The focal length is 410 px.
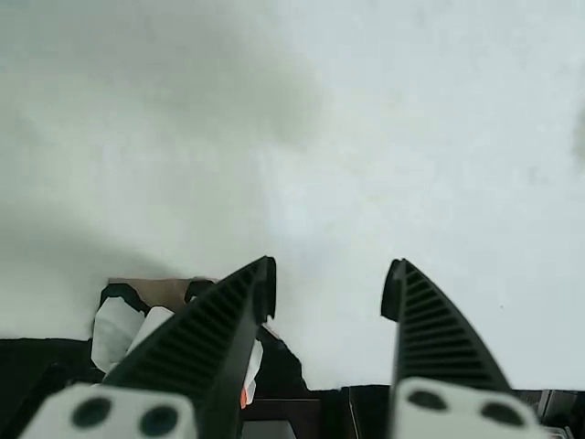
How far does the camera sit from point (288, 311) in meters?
0.237

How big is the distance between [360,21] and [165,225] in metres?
0.134

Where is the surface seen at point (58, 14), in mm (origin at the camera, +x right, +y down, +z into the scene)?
(-90, -78, 163)

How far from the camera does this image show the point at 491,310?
212 millimetres

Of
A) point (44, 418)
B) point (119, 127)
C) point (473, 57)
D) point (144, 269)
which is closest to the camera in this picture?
point (44, 418)

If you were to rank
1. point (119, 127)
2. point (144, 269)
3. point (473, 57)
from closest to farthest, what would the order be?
point (473, 57)
point (119, 127)
point (144, 269)

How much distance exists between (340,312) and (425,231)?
69mm

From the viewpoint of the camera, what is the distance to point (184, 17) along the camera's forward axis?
0.515 feet

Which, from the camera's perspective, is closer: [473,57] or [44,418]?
[44,418]

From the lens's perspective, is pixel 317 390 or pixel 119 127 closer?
pixel 119 127

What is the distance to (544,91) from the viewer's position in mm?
151

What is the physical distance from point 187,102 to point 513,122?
130 mm

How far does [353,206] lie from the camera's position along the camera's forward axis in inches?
7.53

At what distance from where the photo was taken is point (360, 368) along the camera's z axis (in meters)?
0.254

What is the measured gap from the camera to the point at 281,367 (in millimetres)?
263

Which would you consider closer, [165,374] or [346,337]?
[165,374]

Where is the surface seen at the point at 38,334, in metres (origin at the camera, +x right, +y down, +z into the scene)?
(-0.173, 0.084, 0.291)

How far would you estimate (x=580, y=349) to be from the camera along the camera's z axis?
0.216 m

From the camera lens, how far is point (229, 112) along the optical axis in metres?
0.175

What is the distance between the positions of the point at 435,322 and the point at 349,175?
95mm

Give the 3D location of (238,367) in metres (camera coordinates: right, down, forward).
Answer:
(-0.012, 0.038, 0.102)

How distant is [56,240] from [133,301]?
0.056m

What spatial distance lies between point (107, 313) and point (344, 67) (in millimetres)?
188
